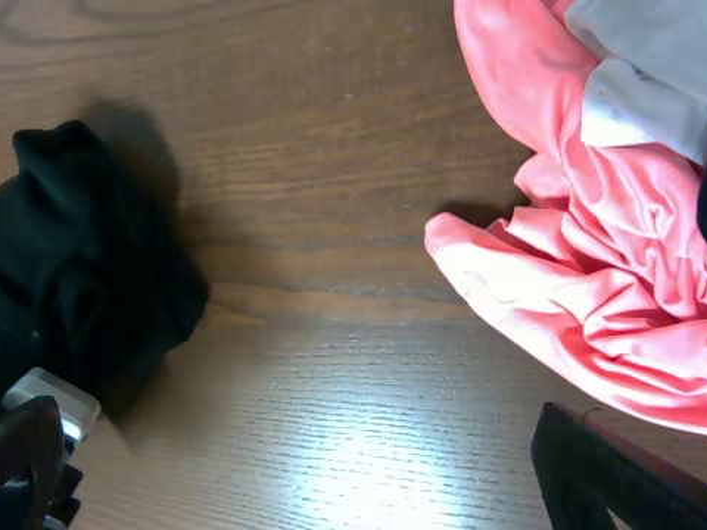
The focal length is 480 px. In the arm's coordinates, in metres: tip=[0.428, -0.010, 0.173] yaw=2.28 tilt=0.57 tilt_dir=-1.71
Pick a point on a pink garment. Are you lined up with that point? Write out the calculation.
Pink garment: at (594, 277)
Going straight down, the gripper lands at: (429, 323)
Gap right in the image: about 0.074 m
Gap up in the image: about 0.028 m
Image right, in the arm's axes = (cos(yaw), sin(yaw)) = (cos(2.28), sin(2.28)) = (-0.651, 0.759)
Image up, in the arm's axes = (-sin(yaw), cos(yaw)) = (-0.759, -0.651)
Move = gap right * image right + gap up * image up = 0.074 * (-0.651, 0.759) + 0.028 * (-0.759, -0.651) = (-0.069, 0.038) m
Goal = tip + move = (0.428, -0.010) + (-0.069, 0.038) = (0.359, 0.028) m
Distance to move = sqrt((-0.069)^2 + 0.038^2) = 0.079 m
Lined up (within 0.02 m)? 0.079 >= 0.02, so no
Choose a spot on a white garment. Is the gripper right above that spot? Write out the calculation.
White garment: at (679, 49)
Going straight down, the gripper lands at: (429, 323)
Gap right in the image: about 0.099 m
Gap up in the image: about 0.117 m
Image right, in the arm's axes = (cos(yaw), sin(yaw)) = (cos(2.28), sin(2.28)) = (-0.651, 0.759)
Image up, in the arm's axes = (-sin(yaw), cos(yaw)) = (-0.759, -0.651)
Move = gap right * image right + gap up * image up = 0.099 * (-0.651, 0.759) + 0.117 * (-0.759, -0.651) = (-0.153, -0.001) m
Goal = tip + move = (0.428, -0.010) + (-0.153, -0.001) = (0.275, -0.011) m
Distance to move = sqrt((-0.153)^2 + (-0.001)^2) = 0.153 m
Lined up (within 0.02 m)? 0.153 >= 0.02, so no
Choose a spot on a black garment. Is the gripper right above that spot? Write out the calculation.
Black garment: at (64, 292)
Going straight down, the gripper lands at: (429, 323)
Gap right in the image: about -0.196 m
Gap up in the image: about 0.016 m
Image right, in the arm's axes = (cos(yaw), sin(yaw)) = (cos(2.28), sin(2.28)) = (-0.651, 0.759)
Image up, in the arm's axes = (-sin(yaw), cos(yaw)) = (-0.759, -0.651)
Move = gap right * image right + gap up * image up = -0.196 * (-0.651, 0.759) + 0.016 * (-0.759, -0.651) = (0.115, -0.159) m
Goal = tip + move = (0.428, -0.010) + (0.115, -0.159) = (0.543, -0.169) m
Distance to move = sqrt(0.115^2 + (-0.159)^2) = 0.196 m
Lined up (within 0.02 m)? 0.196 >= 0.02, so no
